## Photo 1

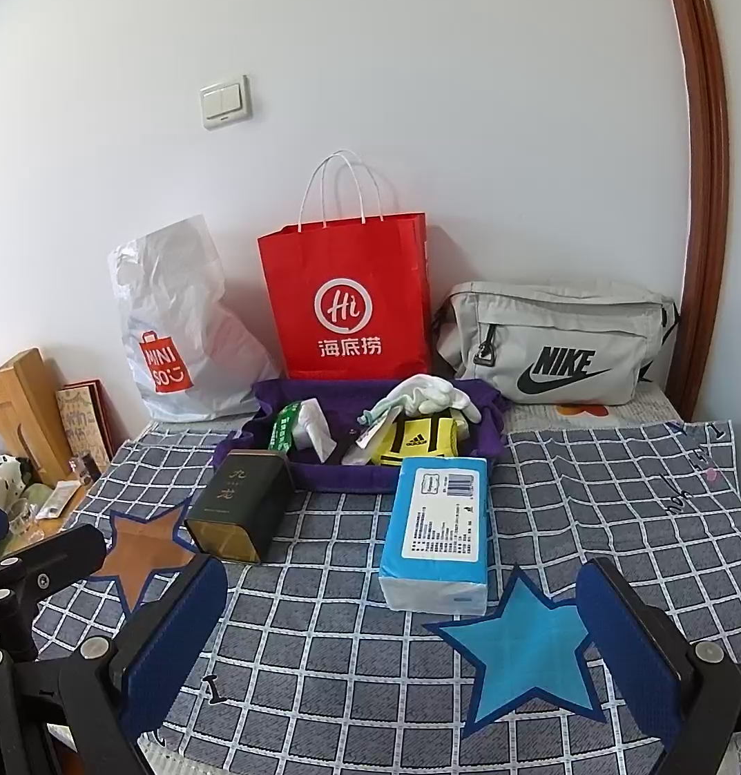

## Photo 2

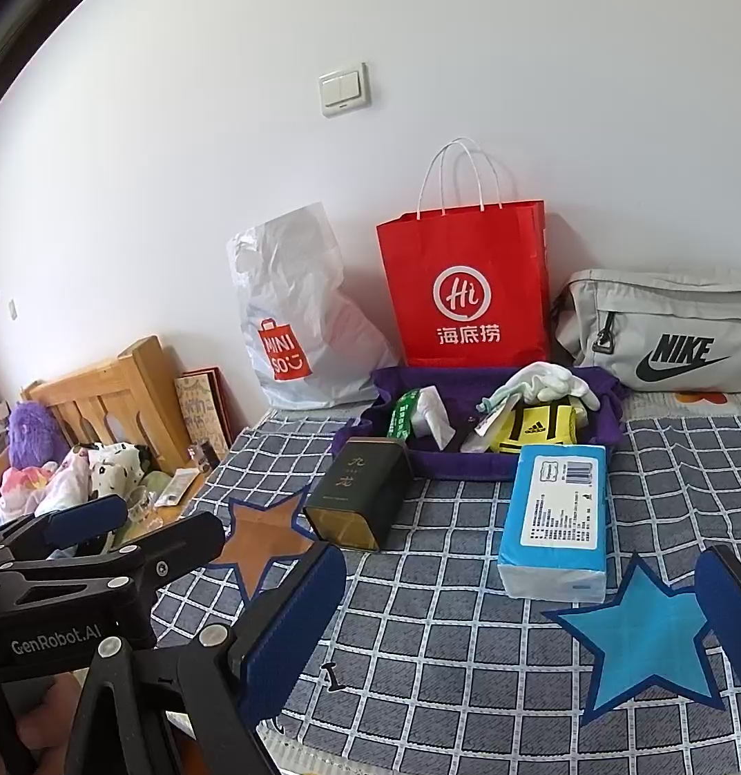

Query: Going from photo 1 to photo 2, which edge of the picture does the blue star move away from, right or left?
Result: left
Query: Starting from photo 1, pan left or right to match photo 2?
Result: left
